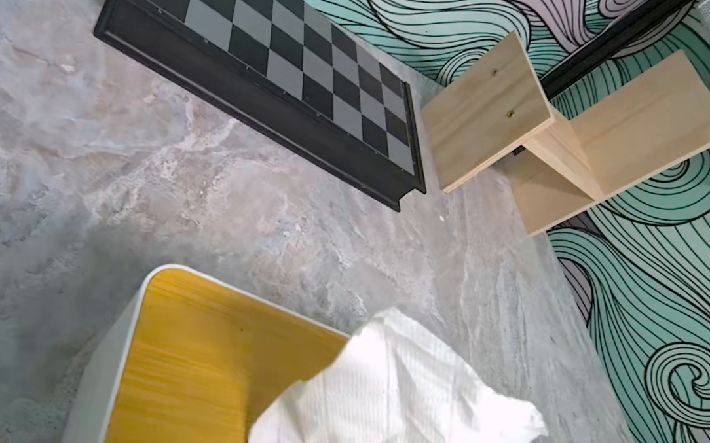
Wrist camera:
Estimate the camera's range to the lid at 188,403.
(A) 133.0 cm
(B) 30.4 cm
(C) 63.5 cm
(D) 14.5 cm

D

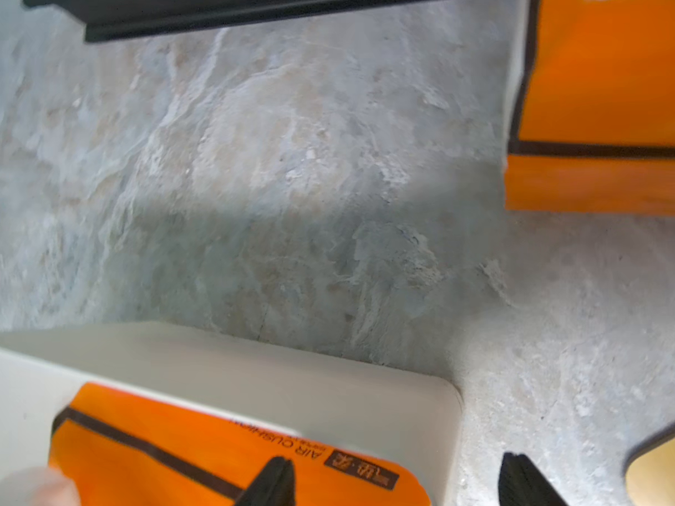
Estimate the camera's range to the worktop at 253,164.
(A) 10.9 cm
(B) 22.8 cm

B

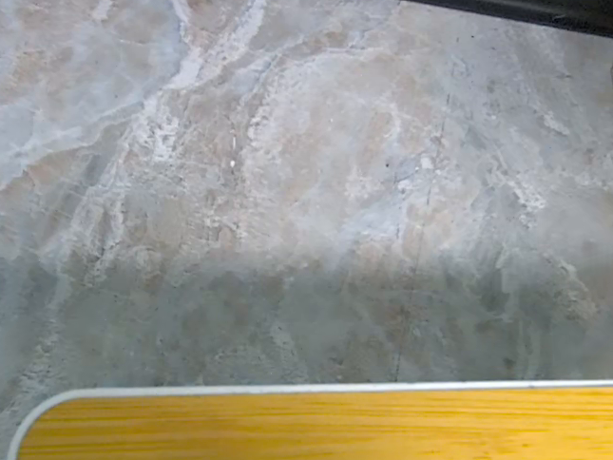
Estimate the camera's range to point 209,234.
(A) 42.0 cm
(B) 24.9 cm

B

